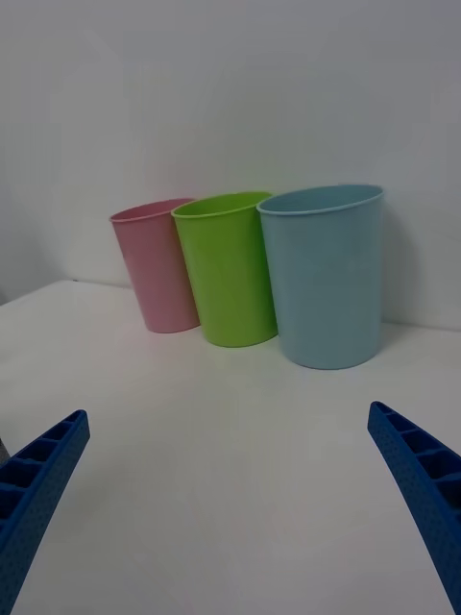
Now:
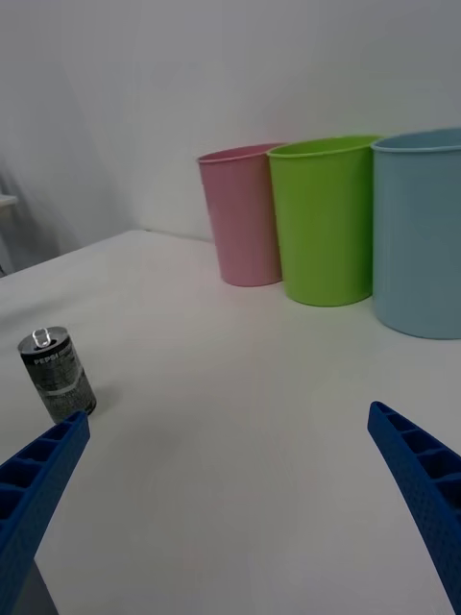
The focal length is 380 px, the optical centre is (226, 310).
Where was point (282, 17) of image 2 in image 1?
[178, 92]
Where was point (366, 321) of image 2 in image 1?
[275, 358]
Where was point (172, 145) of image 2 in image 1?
[90, 200]
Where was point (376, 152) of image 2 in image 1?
[261, 213]
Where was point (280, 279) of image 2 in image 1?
[199, 323]
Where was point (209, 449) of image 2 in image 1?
[129, 502]
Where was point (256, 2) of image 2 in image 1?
[154, 78]
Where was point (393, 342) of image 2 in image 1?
[297, 376]
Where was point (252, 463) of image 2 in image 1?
[168, 510]
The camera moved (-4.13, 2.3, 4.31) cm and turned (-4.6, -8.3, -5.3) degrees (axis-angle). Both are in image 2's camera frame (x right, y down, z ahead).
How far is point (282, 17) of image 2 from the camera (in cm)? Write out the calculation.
Match in image 1: (178, 92)
Lens distortion: too large to triangulate
Estimated depth ~ 58.2 cm
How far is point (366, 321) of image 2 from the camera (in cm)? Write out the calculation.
Match in image 1: (275, 358)
Lens distortion: small
With the camera's turn undone = (275, 358) rotated by (4.6, 8.3, 5.3) degrees = (328, 335)
Disparity in x = 328 - 366 = -38 px
Pixels from centre = 328 - 226 = 102 px
Depth = (focal length * move right - pixels from centre * move ahead) / disparity = (380 * (-4.13) - 102 * 4.31) / (-38) = (-1569.4 - 439.62) / (-38) = -2009.02 / (-38) = 52.9 cm
